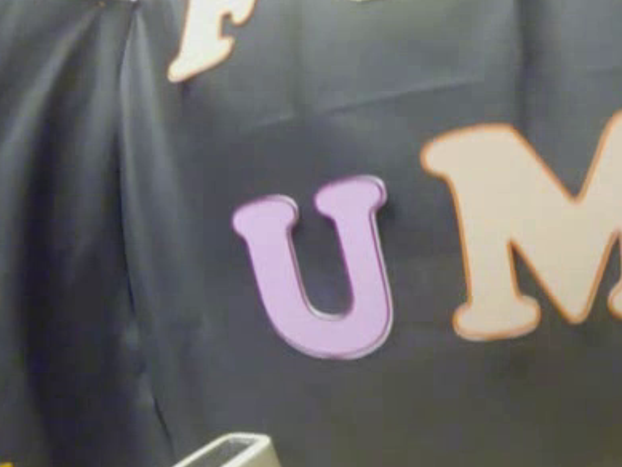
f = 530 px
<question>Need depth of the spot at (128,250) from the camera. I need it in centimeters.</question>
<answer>about 104.0 centimeters</answer>
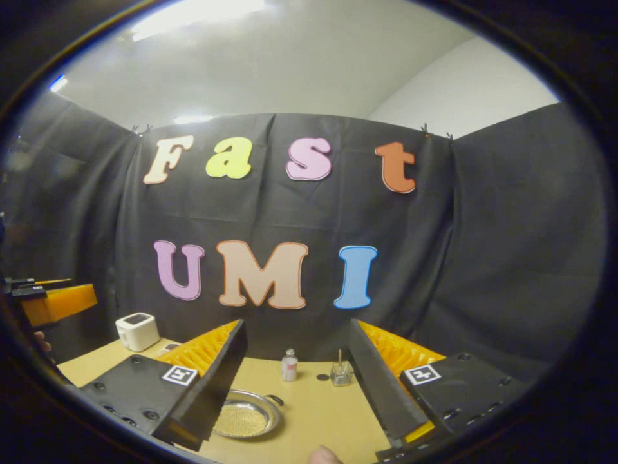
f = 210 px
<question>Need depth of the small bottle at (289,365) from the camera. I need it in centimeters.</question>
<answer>about 62.9 centimeters</answer>
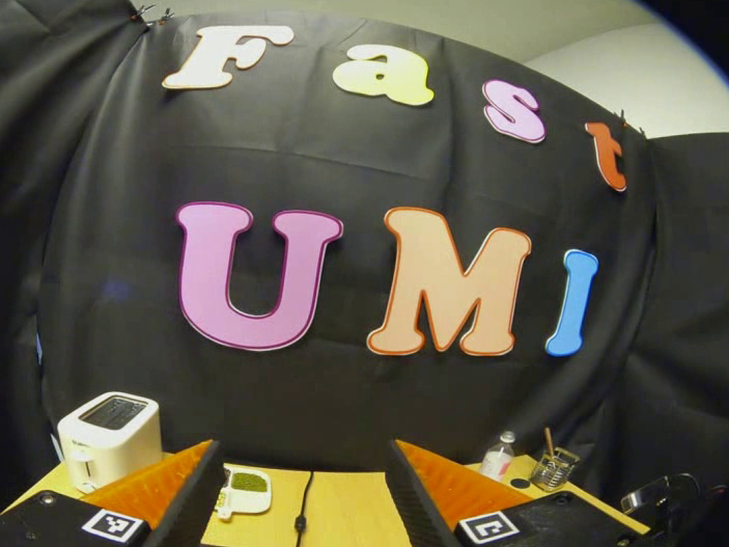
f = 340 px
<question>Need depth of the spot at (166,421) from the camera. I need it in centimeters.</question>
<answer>about 52.1 centimeters</answer>
